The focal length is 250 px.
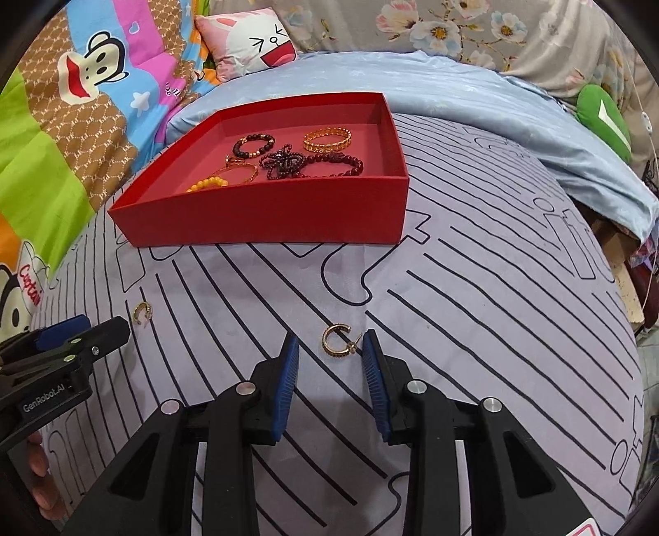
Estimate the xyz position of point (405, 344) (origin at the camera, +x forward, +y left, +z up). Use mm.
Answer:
(123, -38, -34)

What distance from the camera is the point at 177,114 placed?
1.348 ft

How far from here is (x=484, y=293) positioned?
13.3cm

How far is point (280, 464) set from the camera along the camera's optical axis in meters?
0.093

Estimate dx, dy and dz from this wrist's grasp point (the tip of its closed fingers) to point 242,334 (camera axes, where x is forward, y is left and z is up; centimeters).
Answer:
(0.7, 5.1, 0.4)

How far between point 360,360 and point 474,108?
0.420m

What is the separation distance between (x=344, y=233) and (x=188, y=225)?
11.2cm

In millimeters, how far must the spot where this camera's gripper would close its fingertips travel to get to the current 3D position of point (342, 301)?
27

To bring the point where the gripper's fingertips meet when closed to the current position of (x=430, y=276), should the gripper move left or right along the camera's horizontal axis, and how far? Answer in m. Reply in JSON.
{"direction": "right", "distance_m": 0.059}

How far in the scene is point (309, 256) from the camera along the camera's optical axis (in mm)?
164

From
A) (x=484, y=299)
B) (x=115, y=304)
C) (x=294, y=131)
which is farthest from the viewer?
(x=294, y=131)

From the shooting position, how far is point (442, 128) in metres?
0.290

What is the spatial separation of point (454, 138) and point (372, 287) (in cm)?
26.3

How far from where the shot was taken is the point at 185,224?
16.2 cm

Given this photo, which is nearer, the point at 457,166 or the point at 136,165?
the point at 457,166

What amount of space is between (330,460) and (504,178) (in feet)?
0.943

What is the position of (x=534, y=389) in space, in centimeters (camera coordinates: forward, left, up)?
(9.4, -10.9, -6.0)

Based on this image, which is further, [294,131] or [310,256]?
[294,131]

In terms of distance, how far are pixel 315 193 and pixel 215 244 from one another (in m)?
0.095

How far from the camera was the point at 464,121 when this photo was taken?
0.308m

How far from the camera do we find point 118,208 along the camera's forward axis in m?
0.149

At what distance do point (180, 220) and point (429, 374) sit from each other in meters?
0.186

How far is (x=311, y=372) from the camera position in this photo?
4.72 inches

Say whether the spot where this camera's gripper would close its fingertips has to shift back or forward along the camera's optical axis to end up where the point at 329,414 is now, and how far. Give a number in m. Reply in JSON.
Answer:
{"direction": "back", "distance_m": 0.022}

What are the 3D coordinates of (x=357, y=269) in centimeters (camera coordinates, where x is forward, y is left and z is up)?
(15.4, -1.6, 0.5)

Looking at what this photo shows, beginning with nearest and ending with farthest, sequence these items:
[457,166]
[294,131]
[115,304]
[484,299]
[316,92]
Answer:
[484,299]
[115,304]
[457,166]
[294,131]
[316,92]

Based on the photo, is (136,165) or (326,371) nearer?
(326,371)
